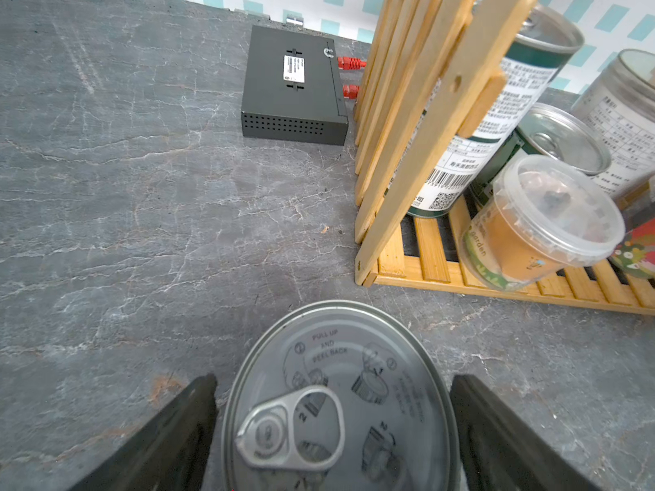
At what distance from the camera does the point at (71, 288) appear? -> 0.167m
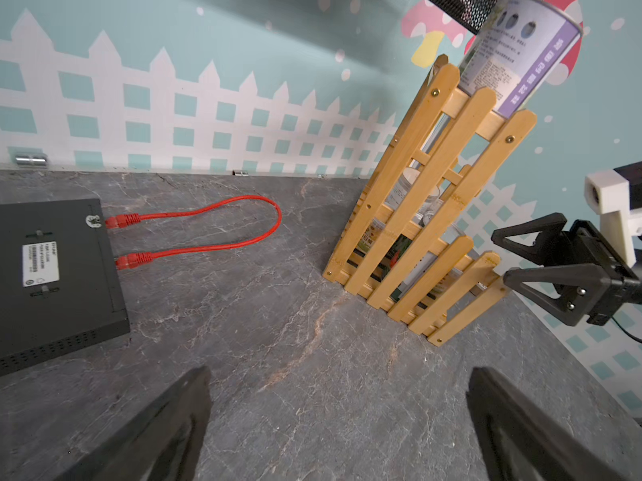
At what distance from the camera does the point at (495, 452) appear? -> 0.077m
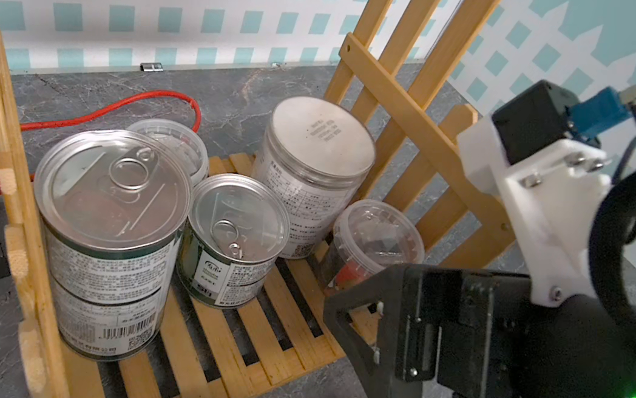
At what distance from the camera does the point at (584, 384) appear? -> 0.169m
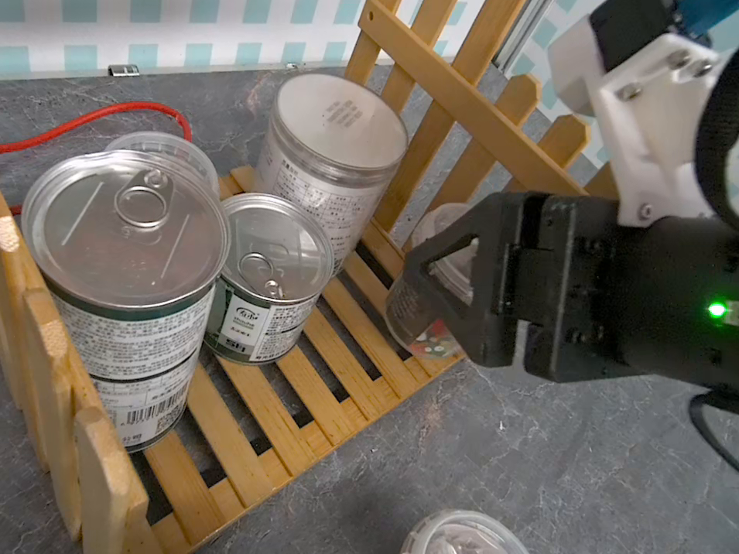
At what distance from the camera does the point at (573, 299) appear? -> 0.212m
